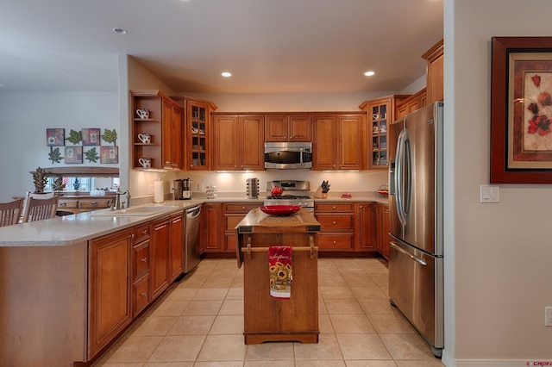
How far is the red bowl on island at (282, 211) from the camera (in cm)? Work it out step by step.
Edges: (259, 208), (301, 208)
Real span ≈ 36.8 cm
Apparent span = 301 - 259 = 42 px
Focal length ≈ 290 px
Depth = focal length · real span / apparent span = 290 · 36.8 / 42 = 254.1 cm
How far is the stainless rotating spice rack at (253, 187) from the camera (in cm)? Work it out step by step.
Edges: (252, 177), (252, 198)
Real span ≈ 36.2 cm
Apparent span = 198 - 177 = 21 px
Depth = focal length · real span / apparent span = 290 · 36.2 / 21 = 499.9 cm
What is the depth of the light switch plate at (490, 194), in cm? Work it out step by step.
Edges: (479, 193), (499, 193)
Real span ≈ 13.2 cm
Apparent span = 499 - 479 = 20 px
Depth = focal length · real span / apparent span = 290 · 13.2 / 20 = 191.4 cm
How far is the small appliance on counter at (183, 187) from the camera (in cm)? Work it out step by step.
Edges: (182, 178), (182, 199)
Real span ≈ 34.5 cm
Apparent span = 199 - 178 = 21 px
Depth = focal length · real span / apparent span = 290 · 34.5 / 21 = 476.4 cm
